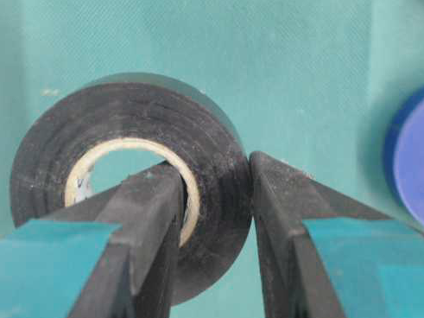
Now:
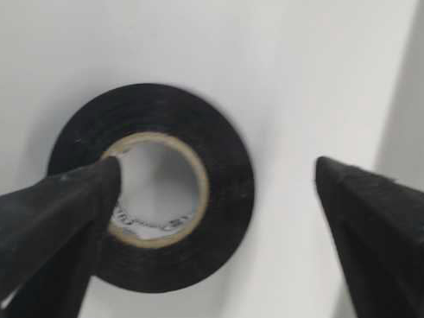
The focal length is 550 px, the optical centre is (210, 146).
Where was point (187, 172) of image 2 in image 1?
out of view
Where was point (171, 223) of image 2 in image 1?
out of view
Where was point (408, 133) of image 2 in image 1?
out of view
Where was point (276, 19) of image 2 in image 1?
out of view
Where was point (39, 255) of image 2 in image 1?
on the gripper
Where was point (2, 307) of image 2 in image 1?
on the gripper
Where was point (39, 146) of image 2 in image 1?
out of view
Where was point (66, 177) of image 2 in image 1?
on the gripper
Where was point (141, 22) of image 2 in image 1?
out of view
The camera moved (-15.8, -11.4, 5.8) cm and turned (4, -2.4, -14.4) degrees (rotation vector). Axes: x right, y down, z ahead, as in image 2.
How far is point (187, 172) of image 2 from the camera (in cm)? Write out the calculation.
Same point in image 1: out of view, so can't triangulate
Depth ≈ 18.8 cm
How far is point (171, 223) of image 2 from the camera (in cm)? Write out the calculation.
Same point in image 1: out of view, so can't triangulate
Depth ≈ 18.9 cm
